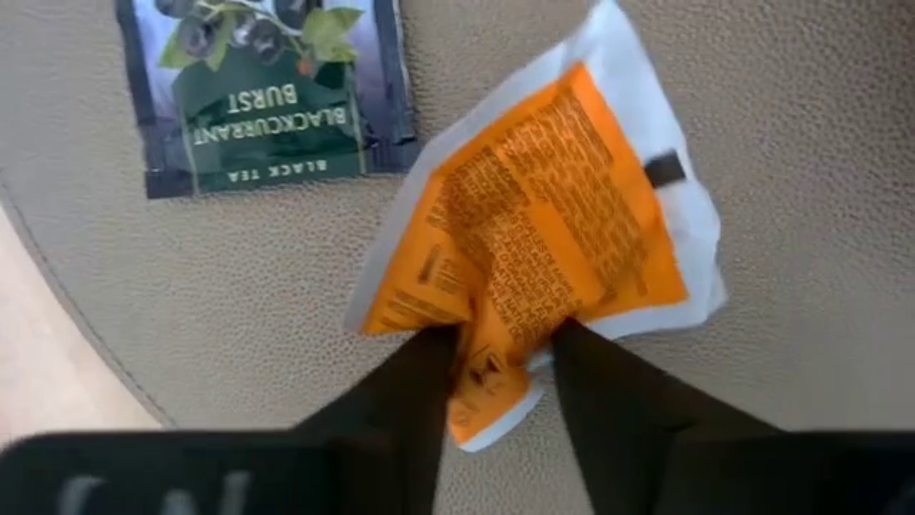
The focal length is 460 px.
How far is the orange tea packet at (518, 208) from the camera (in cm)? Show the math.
Actual size: about 5.4 cm
Edge pixels: (452, 128), (623, 335)
Apparent size = sqrt((623 - 452)^2 + (335 - 128)^2) = 268 px
Depth = focal length * actual size / apparent size = 460 * 5.4 / 268 = 9.3 cm
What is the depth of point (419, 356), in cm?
8.3
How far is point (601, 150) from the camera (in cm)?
8.9
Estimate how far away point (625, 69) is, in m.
0.09
